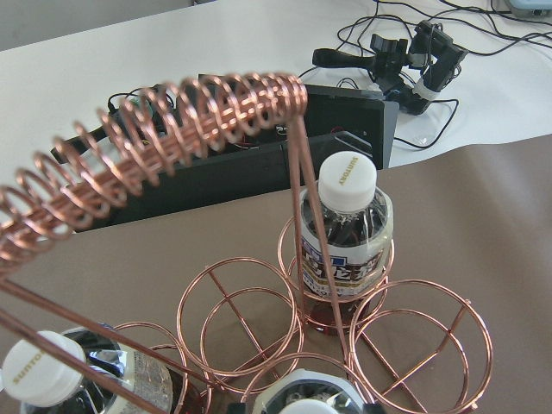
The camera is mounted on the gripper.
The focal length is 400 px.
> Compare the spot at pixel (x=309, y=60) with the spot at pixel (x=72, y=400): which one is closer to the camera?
The spot at pixel (x=72, y=400)
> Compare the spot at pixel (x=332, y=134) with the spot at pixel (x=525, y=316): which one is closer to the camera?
The spot at pixel (x=525, y=316)
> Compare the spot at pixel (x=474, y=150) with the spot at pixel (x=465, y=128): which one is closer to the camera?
The spot at pixel (x=474, y=150)
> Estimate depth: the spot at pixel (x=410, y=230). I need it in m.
~0.430 m
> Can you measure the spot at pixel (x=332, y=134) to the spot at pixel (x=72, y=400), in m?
~0.364 m
